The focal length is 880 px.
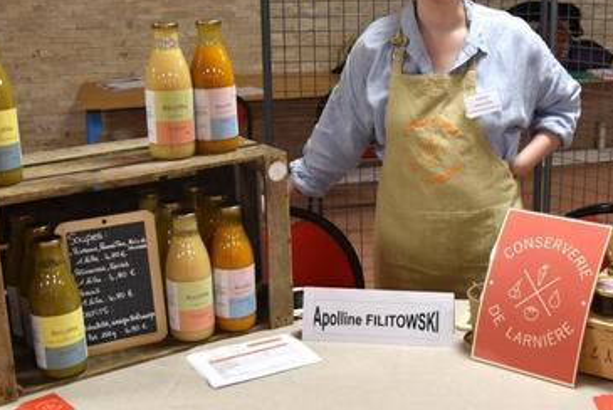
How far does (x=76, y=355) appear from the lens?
58.2 inches

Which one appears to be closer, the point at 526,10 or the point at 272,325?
the point at 272,325

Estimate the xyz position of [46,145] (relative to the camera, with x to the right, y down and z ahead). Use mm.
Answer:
(-1508, -353, 5394)

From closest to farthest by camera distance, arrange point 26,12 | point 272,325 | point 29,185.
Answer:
point 29,185, point 272,325, point 26,12

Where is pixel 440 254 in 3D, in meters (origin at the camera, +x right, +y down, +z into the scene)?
(0.31, 0.11, 2.01)

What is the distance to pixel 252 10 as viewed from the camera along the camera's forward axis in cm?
544

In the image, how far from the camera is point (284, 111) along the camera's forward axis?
5.57 meters

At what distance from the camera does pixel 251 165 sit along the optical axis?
165cm

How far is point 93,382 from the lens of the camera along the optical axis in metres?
1.50

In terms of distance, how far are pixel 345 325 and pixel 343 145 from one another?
62 cm

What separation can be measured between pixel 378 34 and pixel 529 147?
45cm

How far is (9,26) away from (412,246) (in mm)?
3799

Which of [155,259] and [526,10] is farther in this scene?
[526,10]

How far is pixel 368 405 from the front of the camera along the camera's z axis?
137 cm

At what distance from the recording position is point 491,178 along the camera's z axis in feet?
6.46

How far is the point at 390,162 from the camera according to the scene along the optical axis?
200 cm

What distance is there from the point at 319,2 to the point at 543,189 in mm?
2924

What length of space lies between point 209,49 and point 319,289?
0.48 metres

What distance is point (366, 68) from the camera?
79.9 inches

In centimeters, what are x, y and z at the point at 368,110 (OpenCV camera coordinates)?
(15, -22, 206)

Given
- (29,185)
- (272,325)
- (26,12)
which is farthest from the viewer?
(26,12)

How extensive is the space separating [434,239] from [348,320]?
46 centimetres

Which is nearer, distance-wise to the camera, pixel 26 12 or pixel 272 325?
pixel 272 325
